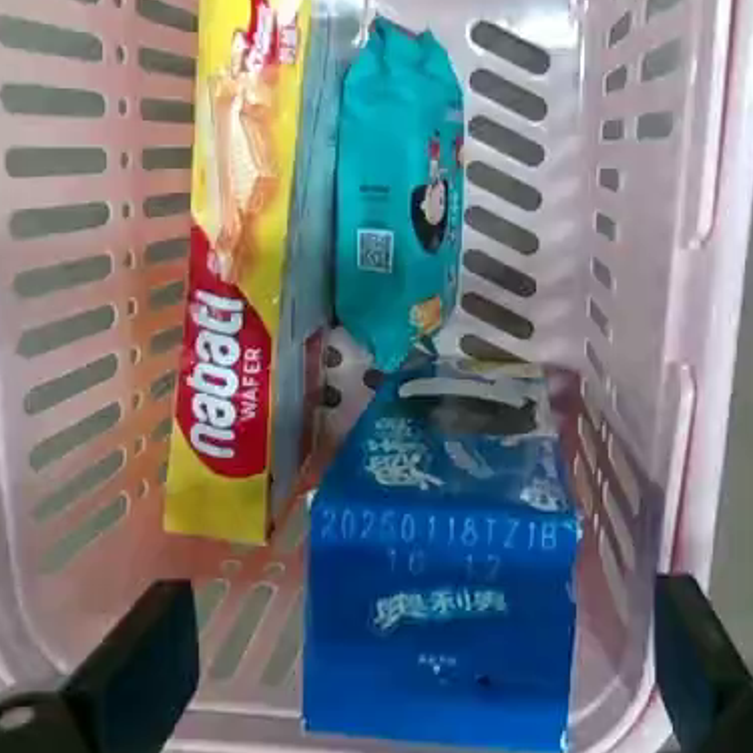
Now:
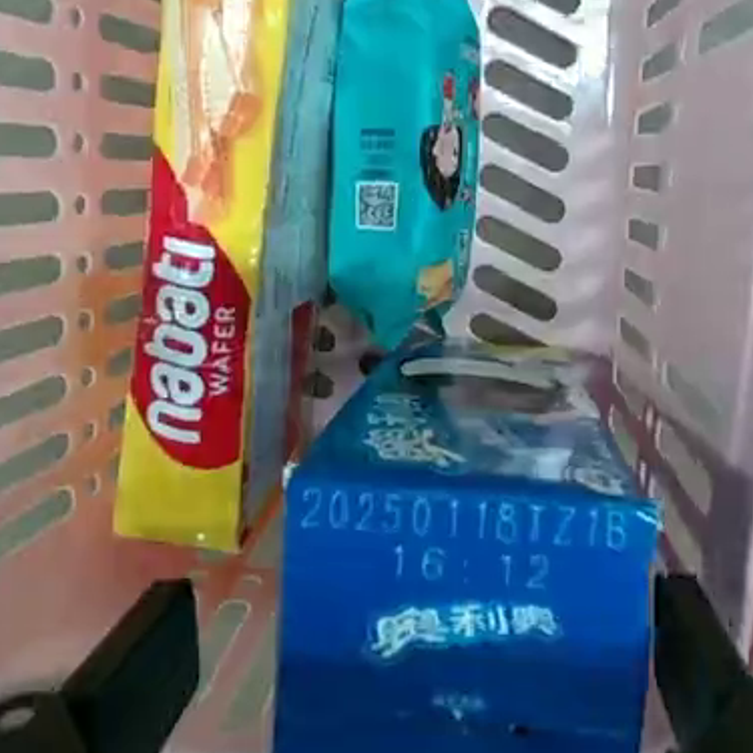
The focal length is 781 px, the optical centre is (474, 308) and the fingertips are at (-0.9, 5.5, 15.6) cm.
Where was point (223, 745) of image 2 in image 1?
[264, 696]
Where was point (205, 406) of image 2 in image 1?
[237, 428]
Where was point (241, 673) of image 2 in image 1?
[273, 641]
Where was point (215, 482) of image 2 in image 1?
[246, 488]
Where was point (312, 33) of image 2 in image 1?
[318, 116]
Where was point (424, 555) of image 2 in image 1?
[410, 556]
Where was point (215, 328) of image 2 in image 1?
[245, 365]
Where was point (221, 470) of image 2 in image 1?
[251, 479]
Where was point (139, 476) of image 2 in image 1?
[183, 484]
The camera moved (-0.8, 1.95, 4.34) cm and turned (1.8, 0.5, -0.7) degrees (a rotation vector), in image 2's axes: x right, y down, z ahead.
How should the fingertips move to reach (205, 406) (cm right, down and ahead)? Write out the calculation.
Match in image 1: (237, 428)
Lens distortion: small
Corrected for the turn = (237, 428) rotated by (-1.8, -0.5, 0.7) degrees = (227, 451)
Shift in y = 451 - 406 = 45 px
Pixels from centre = 451 - 308 = 143 px
Depth = (focal length * move down - pixels from centre * move ahead) / shift = (781 * 1.95 - 143 * 4.34) / 45 = (1522.95 - 620.62) / 45 = 902.33 / 45 = 20.1 cm
Right of the camera = (x - centre x) * depth / focal length = (205 - 474) * 20.1 / 781 = -6.9 cm
Down from the camera = (y - centre y) * depth / focal length = (406 - 308) * 20.1 / 781 = 2.5 cm
From the fingertips = (right, down, depth) - fingertips = (-6.9, 2.5, 20.1) - (-0.9, 5.5, 15.6) = (-6.0, -3.0, 4.5) cm
Between the fingers? no
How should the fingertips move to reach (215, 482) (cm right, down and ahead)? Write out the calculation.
Match in image 1: (246, 488)
Lens distortion: small
Corrected for the turn = (246, 488) rotated by (-1.8, -0.5, 0.7) degrees = (234, 512)
Shift in y = 512 - 482 = 30 px
Pixels from centre = 512 - 308 = 204 px
Depth = (focal length * move down - pixels from centre * move ahead) / shift = (781 * 1.95 - 204 * 4.34) / 30 = (1522.95 - 885.36) / 30 = 637.59 / 30 = 21.3 cm
Right of the camera = (x - centre x) * depth / focal length = (215 - 474) * 21.3 / 781 = -7.1 cm
Down from the camera = (y - centre y) * depth / focal length = (482 - 308) * 21.3 / 781 = 4.7 cm
From the fingertips = (right, down, depth) - fingertips = (-7.1, 4.7, 21.3) - (-0.9, 5.5, 15.6) = (-6.2, -0.8, 5.7) cm
Between the fingers? no
